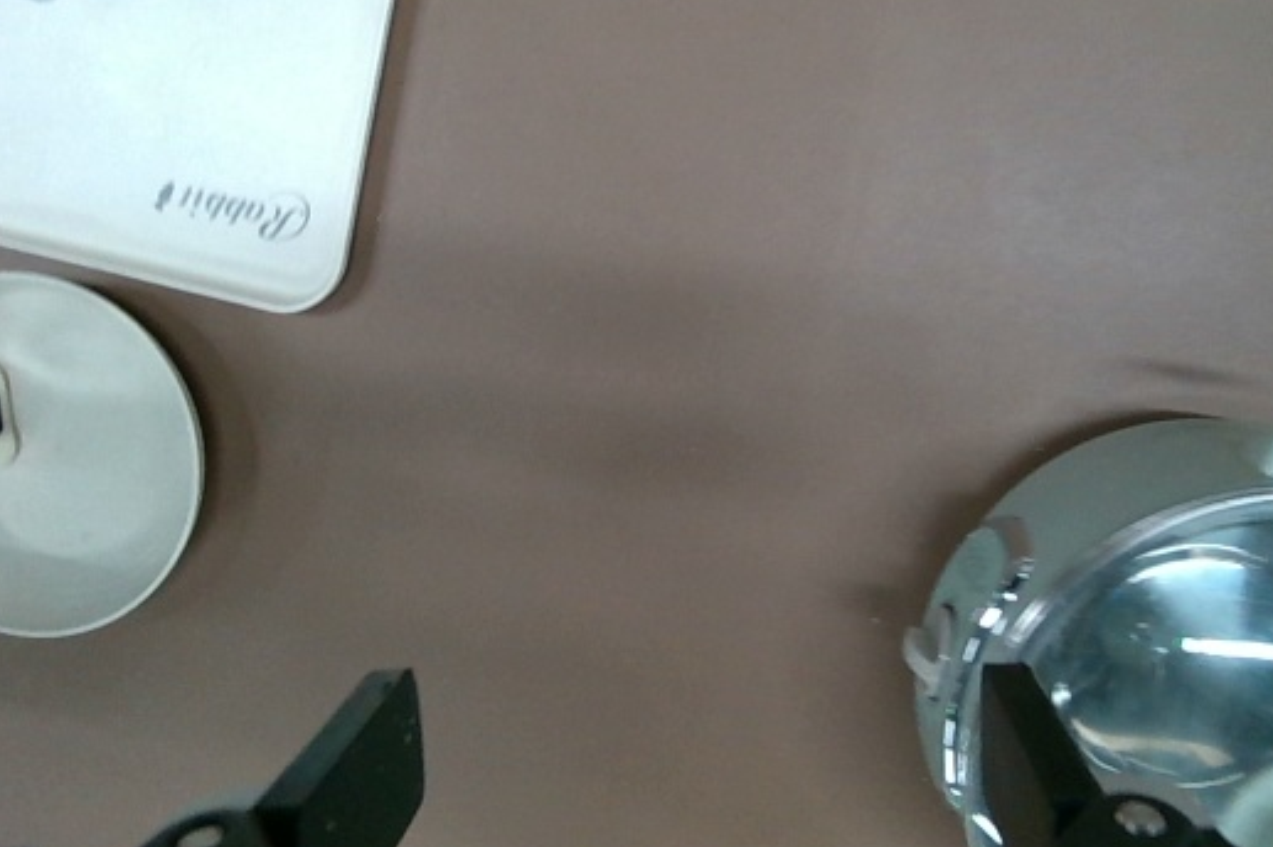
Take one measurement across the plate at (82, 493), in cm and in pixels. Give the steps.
Physical span ≈ 18.6 cm
Edge pixels: (87, 289), (87, 631)
Apparent span = 631 - 289 = 342 px
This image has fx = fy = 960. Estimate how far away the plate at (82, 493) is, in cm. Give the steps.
Distance from the camera = focal length × physical span / apparent span = 960 × 18.6 / 342 = 52.2 cm
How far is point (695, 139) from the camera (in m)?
0.482
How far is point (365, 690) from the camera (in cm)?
14.0
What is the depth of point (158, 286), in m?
0.517
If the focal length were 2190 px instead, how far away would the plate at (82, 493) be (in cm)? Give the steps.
Distance from the camera = focal length × physical span / apparent span = 2190 × 18.6 / 342 = 119.1 cm
